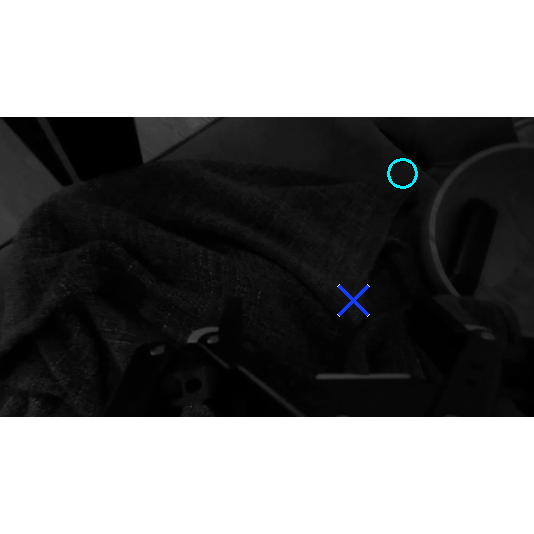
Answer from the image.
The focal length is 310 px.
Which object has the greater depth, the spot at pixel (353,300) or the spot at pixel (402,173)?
spot at pixel (402,173)
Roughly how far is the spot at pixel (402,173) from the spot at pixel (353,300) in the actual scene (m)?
0.311
